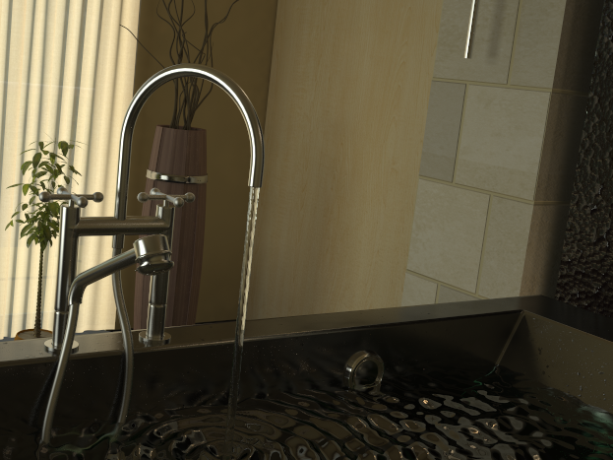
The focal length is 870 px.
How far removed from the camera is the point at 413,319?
1761 mm

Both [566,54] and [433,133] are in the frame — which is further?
[433,133]

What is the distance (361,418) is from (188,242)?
1.65 meters

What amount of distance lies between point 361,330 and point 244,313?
0.45 meters

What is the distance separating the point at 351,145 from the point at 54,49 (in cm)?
125

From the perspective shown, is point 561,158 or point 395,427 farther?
point 561,158

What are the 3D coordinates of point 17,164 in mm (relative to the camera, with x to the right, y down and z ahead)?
(-1149, -262, 3409)

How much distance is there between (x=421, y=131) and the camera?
326cm

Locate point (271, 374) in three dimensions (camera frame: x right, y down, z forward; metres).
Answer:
(-0.06, 0.26, 1.56)

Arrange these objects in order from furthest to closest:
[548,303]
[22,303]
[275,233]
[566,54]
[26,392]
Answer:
[275,233] > [22,303] > [566,54] > [548,303] > [26,392]

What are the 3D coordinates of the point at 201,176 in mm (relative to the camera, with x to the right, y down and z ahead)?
(-369, -186, 3038)

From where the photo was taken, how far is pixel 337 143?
12.0 feet

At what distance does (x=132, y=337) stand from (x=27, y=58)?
2.23m

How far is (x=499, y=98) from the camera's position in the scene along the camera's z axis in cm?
254

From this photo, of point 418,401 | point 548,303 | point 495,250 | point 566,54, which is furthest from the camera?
point 495,250

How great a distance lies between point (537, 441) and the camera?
152 cm

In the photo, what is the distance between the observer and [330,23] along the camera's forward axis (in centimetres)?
368

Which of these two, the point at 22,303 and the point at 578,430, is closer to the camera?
the point at 578,430

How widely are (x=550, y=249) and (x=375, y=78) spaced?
121 centimetres

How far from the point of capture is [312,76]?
12.4ft

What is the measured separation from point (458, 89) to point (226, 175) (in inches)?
63.2

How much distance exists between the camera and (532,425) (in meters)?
1.59

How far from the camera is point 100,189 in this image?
11.9ft
